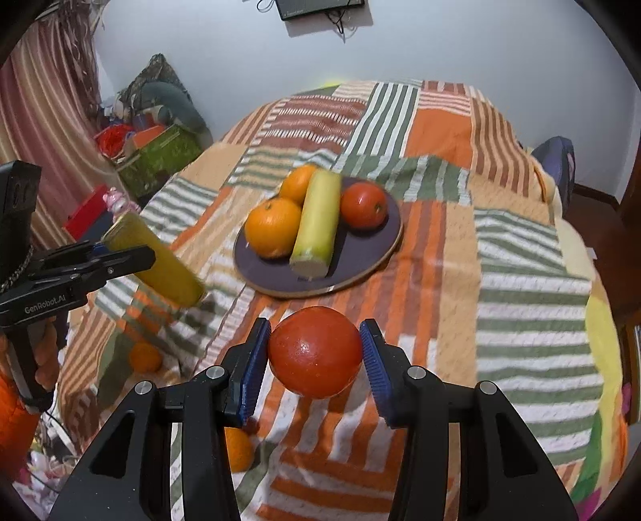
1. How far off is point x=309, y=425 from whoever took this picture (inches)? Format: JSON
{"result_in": 5.6}
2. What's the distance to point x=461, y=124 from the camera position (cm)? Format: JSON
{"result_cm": 34.0}
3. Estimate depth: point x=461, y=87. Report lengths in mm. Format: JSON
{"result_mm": 410}
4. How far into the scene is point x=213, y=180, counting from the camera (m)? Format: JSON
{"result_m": 0.427}
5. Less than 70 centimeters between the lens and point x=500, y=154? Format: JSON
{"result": true}
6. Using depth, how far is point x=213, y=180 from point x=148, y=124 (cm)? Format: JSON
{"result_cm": 125.7}
